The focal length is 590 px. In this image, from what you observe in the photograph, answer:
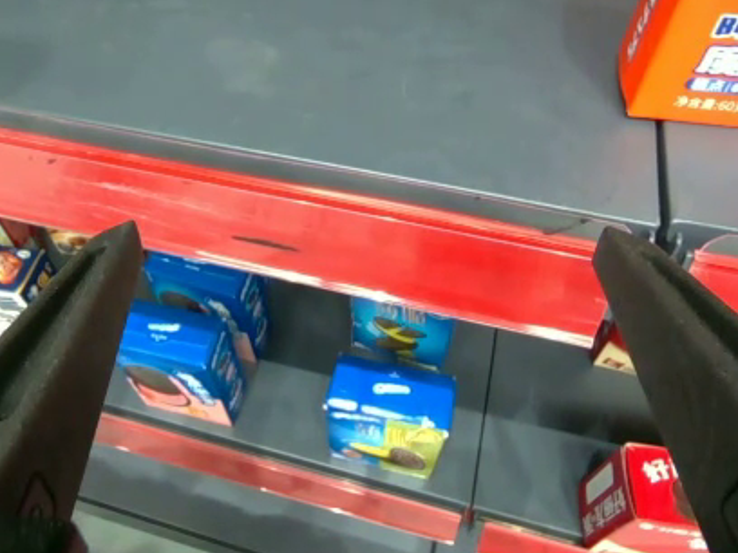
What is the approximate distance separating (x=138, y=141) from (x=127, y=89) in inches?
1.24

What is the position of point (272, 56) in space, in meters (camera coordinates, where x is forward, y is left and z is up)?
(0.257, 0.043, 0.097)

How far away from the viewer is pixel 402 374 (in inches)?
20.19

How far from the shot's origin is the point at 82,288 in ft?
0.307

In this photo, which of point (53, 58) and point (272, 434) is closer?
point (53, 58)

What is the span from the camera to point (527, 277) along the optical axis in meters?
0.218

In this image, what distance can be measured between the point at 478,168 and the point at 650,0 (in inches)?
3.22

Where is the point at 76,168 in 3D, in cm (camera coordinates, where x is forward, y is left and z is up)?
(23.6, 12.2, 4.5)

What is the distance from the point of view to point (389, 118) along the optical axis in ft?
0.774

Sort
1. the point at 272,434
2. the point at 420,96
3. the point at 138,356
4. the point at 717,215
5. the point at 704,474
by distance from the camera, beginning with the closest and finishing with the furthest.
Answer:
the point at 704,474 → the point at 717,215 → the point at 420,96 → the point at 138,356 → the point at 272,434

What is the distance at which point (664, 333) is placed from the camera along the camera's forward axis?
100mm

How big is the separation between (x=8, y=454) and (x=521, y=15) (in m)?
0.273

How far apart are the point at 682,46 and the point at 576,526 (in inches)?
19.49

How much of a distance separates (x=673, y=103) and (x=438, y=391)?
0.329m

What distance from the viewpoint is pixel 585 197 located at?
214mm

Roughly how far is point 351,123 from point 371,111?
0.035 ft

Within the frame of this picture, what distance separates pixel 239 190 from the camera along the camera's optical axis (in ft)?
0.743

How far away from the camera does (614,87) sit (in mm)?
246

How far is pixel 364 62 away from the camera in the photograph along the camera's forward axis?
25.4 cm

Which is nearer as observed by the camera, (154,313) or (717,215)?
(717,215)

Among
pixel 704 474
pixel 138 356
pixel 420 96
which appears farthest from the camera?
pixel 138 356

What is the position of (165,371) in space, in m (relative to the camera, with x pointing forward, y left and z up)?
(0.534, 0.188, -0.088)

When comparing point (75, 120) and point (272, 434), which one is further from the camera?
point (272, 434)
